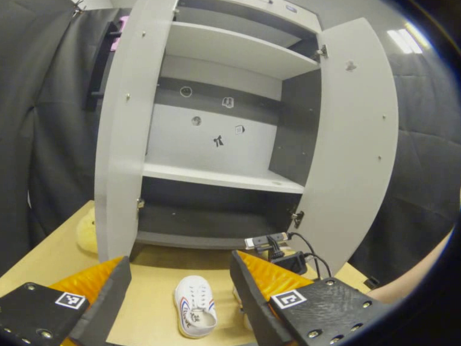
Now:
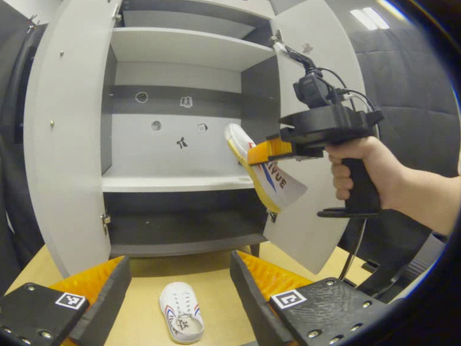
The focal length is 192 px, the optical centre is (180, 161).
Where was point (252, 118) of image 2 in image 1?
[288, 126]
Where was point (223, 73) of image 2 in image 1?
[265, 79]
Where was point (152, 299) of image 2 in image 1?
[168, 290]
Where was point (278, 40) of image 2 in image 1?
[323, 55]
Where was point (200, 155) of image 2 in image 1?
[234, 155]
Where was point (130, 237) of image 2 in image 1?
[156, 225]
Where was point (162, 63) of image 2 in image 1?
[210, 62]
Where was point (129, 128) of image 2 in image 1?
[170, 120]
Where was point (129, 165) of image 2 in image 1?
[166, 155]
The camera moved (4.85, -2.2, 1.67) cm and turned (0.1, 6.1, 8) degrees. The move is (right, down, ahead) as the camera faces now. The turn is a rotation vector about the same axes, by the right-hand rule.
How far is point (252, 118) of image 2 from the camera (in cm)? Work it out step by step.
In image 1: (288, 126)
Lens distortion: too large to triangulate
Depth ~ 60.2 cm
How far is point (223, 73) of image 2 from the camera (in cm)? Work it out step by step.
In image 1: (265, 79)
Lens distortion: too large to triangulate
Depth ~ 64.3 cm
